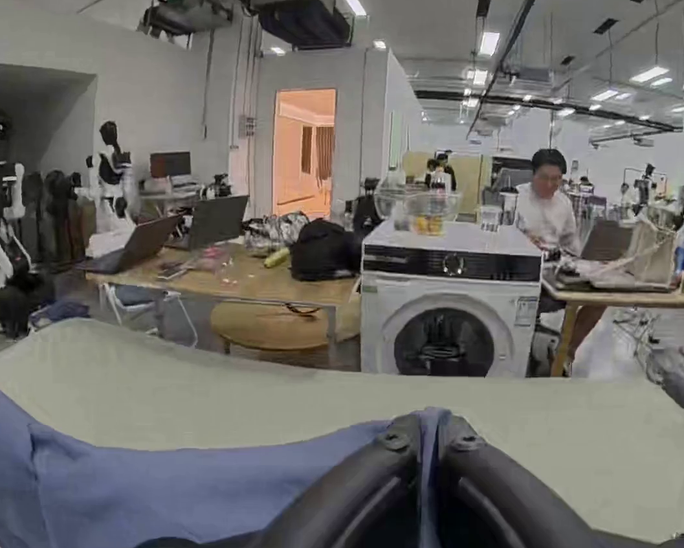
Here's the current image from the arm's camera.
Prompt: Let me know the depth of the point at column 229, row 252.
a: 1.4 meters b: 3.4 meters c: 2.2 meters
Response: a

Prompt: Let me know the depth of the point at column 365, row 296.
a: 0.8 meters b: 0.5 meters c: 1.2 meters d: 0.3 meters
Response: c

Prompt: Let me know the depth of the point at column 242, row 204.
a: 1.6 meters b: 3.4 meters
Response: a

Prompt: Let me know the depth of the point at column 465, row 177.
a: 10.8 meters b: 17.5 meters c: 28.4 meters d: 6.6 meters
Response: d

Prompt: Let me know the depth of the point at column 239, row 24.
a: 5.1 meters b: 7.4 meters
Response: a

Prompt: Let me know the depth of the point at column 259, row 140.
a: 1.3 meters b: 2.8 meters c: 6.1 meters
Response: c

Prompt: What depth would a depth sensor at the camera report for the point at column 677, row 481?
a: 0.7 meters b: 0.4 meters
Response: b

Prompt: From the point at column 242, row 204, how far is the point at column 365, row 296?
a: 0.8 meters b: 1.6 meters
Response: a

